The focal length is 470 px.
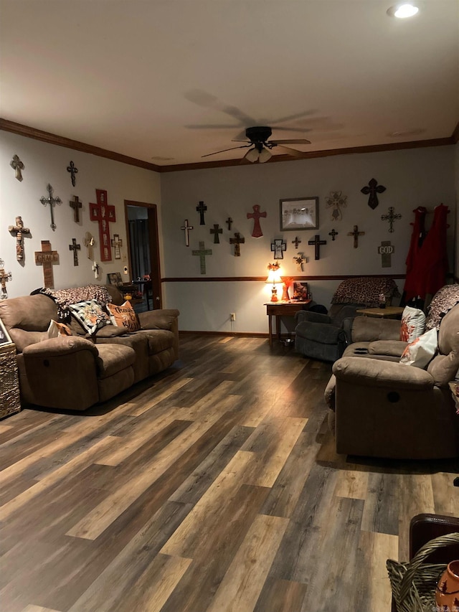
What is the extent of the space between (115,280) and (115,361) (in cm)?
195

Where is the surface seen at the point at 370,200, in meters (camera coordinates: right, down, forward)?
(1.87, -1.40, 6.20)

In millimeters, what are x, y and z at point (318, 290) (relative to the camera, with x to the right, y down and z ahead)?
(1248, -222, 6598)

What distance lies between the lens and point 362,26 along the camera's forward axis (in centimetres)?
263

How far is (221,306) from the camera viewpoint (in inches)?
281

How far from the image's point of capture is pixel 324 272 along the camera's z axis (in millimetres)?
6543

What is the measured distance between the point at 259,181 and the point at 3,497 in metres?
5.24

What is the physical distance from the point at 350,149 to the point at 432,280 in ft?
6.59

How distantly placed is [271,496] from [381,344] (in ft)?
5.82

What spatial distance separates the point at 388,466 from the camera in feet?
9.46

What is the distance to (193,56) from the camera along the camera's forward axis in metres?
2.96

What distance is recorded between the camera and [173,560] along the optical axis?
2070 millimetres

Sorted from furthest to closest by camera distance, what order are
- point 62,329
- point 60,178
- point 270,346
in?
point 270,346, point 60,178, point 62,329

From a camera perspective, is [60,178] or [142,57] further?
[60,178]

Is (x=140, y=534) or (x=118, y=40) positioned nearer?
(x=140, y=534)

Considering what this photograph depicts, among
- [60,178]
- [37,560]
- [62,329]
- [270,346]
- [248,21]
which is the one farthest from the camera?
[270,346]

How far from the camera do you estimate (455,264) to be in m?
5.63

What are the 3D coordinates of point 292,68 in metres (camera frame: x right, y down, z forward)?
(0.44, -1.64, 3.23)

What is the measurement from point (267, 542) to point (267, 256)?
4960 millimetres

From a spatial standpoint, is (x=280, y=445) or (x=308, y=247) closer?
(x=280, y=445)

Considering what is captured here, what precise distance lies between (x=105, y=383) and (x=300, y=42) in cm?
301

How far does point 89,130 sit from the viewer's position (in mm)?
4758

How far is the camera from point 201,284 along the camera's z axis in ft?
23.6
